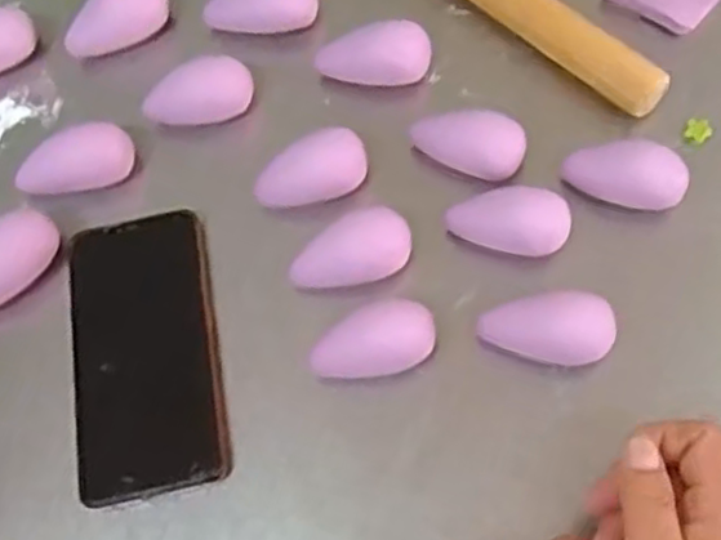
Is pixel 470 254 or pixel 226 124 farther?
pixel 226 124

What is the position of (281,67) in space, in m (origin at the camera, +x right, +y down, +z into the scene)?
(-0.050, -0.132, 0.593)

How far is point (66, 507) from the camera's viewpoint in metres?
0.48

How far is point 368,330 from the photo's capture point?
47.2cm

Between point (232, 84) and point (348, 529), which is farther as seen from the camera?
point (232, 84)

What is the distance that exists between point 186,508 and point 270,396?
0.07 metres

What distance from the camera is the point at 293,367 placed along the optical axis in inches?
19.40

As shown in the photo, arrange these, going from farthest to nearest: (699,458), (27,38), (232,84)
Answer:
(27,38), (232,84), (699,458)

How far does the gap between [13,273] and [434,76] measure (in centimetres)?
27.2

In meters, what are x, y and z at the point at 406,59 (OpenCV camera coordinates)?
(0.029, -0.129, 0.547)

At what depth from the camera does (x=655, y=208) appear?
48.8 centimetres

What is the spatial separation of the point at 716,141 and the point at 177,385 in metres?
0.34

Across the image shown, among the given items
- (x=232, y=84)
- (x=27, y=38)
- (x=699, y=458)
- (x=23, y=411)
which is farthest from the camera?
(x=27, y=38)

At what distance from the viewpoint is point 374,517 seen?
453 millimetres

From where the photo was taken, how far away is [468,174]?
0.51m

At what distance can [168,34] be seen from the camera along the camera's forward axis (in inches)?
24.05

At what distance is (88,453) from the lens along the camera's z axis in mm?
479

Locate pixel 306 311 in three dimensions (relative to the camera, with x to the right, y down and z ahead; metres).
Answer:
(-0.029, 0.023, 0.508)

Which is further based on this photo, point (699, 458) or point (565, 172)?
point (565, 172)

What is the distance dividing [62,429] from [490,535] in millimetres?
229

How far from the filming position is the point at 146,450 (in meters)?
0.48

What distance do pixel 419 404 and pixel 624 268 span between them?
13.9 cm

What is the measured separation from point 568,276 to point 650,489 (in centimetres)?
16.9
